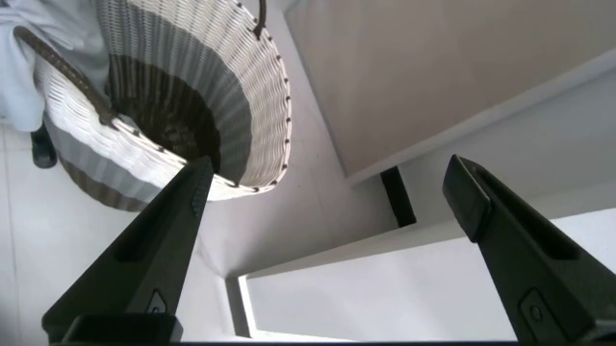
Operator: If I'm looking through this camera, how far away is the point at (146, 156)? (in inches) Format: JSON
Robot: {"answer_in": 16.9}
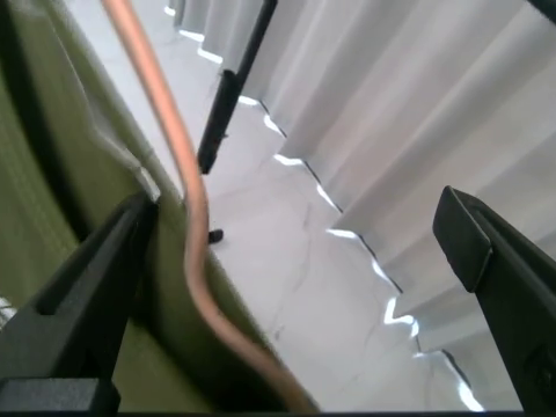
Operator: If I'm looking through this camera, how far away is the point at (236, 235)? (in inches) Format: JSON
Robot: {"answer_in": 54.7}
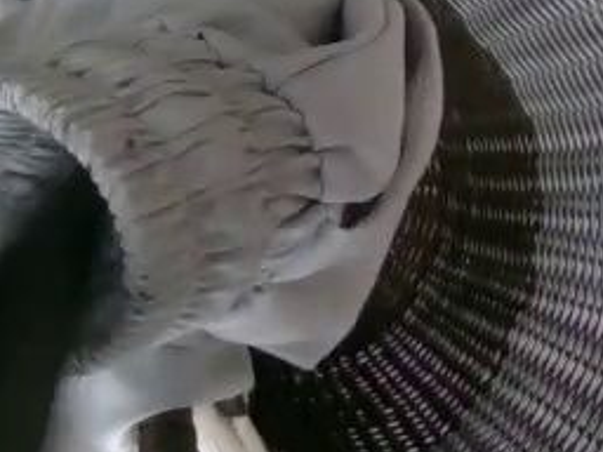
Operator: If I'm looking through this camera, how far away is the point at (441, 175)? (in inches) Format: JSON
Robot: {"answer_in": 26.9}
